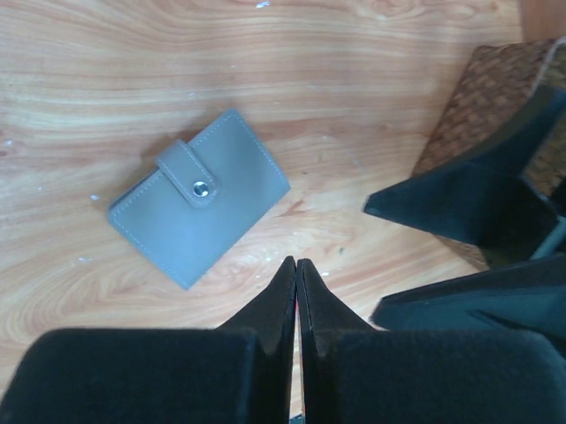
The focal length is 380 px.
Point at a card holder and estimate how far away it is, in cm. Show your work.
Location: (187, 211)
Edges: (142, 253), (258, 139)
Size in the image = √((258 − 142)² + (253 − 139)²) = 163 px
Real size ≈ 10.4 cm
Distance from the camera = focal length × real size ÷ size in the image = 380 × 10.4 ÷ 163 = 24.2 cm
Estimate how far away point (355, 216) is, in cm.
34.8
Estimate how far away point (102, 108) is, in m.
0.23
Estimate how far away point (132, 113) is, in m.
0.23
